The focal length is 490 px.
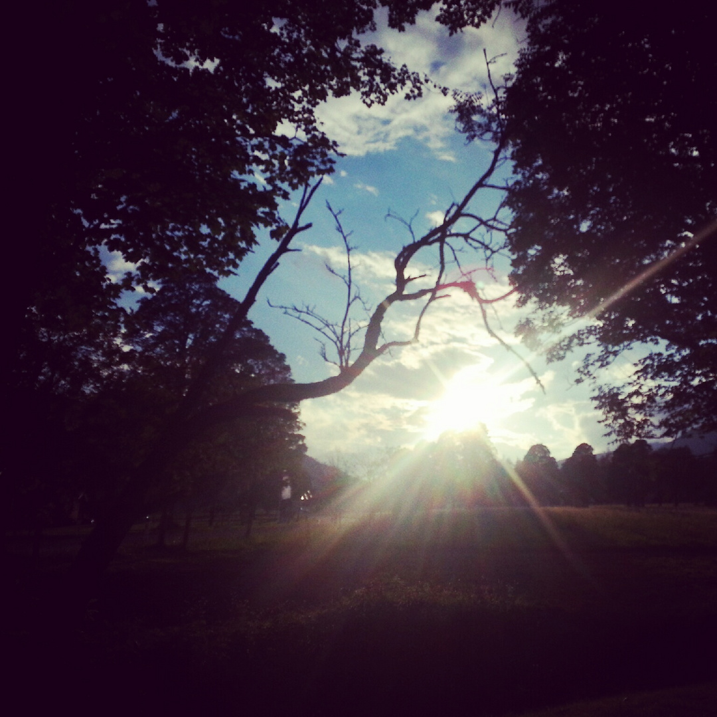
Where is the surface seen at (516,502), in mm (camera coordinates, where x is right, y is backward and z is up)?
(21258, -65812, -19386)

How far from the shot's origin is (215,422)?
6.53m

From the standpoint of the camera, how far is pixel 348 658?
8.86m

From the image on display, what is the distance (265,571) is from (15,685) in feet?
54.3

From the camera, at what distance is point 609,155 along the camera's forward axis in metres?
10.7

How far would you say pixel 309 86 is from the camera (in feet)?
30.4

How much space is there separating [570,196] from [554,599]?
1113 cm

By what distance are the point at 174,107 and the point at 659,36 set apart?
9.20 m

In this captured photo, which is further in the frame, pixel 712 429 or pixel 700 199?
pixel 712 429

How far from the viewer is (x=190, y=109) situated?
8109mm

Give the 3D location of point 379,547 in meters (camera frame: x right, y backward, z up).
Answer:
(1.22, -28.69, -11.05)

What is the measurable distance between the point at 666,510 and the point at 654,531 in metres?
25.0

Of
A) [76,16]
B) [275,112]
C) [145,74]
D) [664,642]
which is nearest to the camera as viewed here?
[76,16]

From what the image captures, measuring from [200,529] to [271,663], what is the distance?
41.7 metres

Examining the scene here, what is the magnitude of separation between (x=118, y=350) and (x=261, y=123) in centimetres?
1522

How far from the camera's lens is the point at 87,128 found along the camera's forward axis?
305 inches

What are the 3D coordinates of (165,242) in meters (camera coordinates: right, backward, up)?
(-3.59, -9.13, 2.16)

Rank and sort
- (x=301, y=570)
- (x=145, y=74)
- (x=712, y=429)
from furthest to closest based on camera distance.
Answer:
(x=301, y=570)
(x=712, y=429)
(x=145, y=74)

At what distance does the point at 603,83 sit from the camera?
10250mm

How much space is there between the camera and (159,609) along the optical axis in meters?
14.2

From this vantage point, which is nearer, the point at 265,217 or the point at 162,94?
the point at 162,94

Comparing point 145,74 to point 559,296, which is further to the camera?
point 559,296

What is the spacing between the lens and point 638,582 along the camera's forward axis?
60.9 feet
